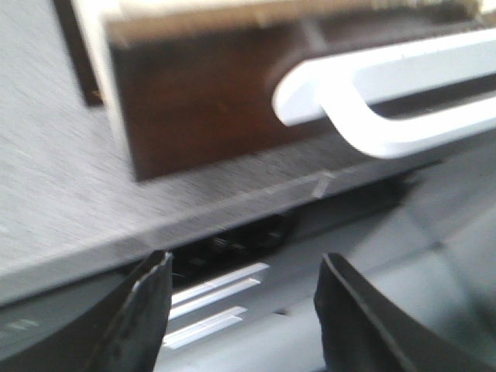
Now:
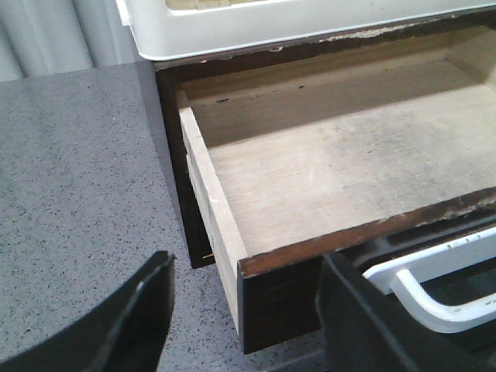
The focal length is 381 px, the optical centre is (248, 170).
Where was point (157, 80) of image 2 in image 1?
out of view
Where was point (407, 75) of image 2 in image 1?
out of view
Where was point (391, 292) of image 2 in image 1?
[324, 114]
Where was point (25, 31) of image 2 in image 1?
out of view
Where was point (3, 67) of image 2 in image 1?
out of view
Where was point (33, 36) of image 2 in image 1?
out of view
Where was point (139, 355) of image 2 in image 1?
on the gripper
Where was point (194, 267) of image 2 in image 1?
[90, 107]
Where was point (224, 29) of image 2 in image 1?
out of view
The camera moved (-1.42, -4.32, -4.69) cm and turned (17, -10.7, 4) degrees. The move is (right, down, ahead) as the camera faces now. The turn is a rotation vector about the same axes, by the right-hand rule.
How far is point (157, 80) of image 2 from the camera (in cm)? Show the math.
Same point in image 1: out of view, so can't triangulate
Depth ≈ 24.6 cm
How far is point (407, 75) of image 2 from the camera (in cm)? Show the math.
Same point in image 1: out of view, so can't triangulate
Depth ≈ 40.3 cm
